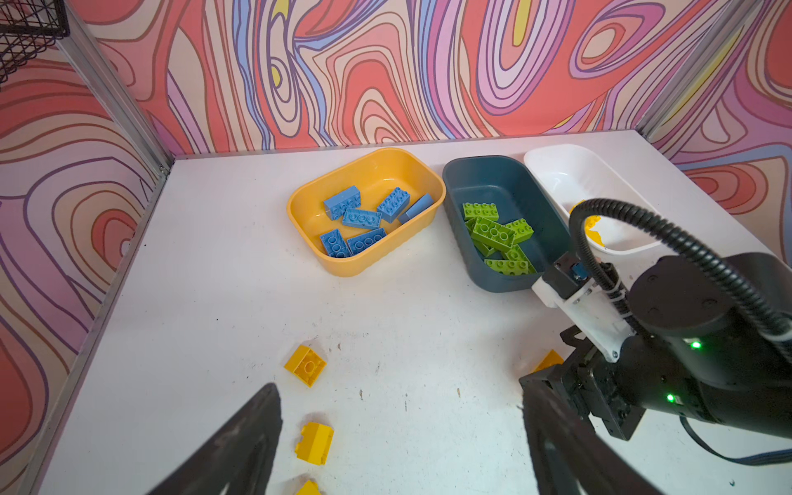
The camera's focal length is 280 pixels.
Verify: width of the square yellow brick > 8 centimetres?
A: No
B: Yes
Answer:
A
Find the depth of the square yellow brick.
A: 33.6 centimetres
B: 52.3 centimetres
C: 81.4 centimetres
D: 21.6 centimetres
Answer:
A
